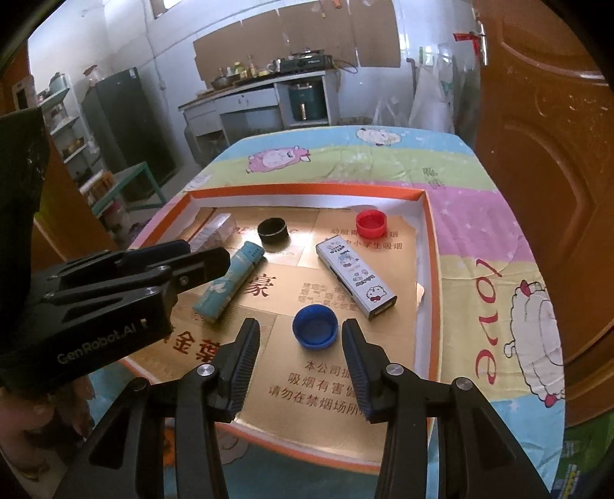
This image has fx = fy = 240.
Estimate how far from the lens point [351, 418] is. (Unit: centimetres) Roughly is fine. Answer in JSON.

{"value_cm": 12}

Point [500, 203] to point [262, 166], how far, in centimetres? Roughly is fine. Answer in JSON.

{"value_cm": 37}

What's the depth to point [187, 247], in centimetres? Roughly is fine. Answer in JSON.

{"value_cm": 17}

